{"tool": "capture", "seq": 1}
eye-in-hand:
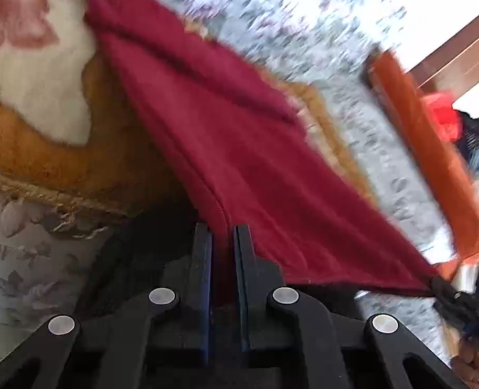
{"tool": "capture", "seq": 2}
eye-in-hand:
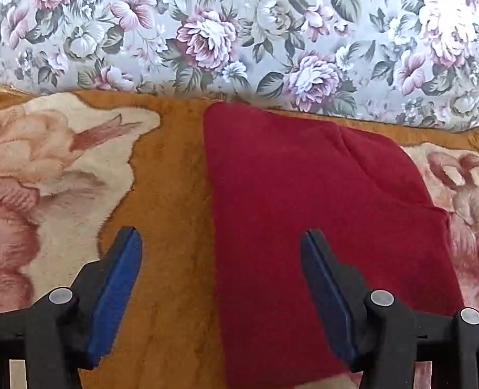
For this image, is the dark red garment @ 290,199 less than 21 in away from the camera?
Yes.
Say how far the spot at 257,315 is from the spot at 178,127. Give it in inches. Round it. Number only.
10
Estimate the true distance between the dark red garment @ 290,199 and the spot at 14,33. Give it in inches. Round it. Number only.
18
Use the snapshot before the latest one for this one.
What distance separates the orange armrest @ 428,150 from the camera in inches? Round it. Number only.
28
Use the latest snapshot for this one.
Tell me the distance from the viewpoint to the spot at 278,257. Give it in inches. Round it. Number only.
8
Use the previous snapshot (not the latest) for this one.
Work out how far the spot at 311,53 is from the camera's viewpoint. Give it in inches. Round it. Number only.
30
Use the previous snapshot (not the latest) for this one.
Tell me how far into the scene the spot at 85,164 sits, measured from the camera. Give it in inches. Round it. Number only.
9
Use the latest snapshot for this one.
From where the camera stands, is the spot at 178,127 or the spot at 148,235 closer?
spot at 148,235
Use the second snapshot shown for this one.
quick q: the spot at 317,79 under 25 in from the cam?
Yes.
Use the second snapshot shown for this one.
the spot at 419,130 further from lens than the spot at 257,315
Yes.
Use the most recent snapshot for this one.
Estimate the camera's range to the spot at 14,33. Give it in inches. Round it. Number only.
14
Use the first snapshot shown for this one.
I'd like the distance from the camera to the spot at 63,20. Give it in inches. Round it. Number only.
11
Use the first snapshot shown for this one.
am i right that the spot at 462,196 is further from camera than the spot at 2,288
Yes.
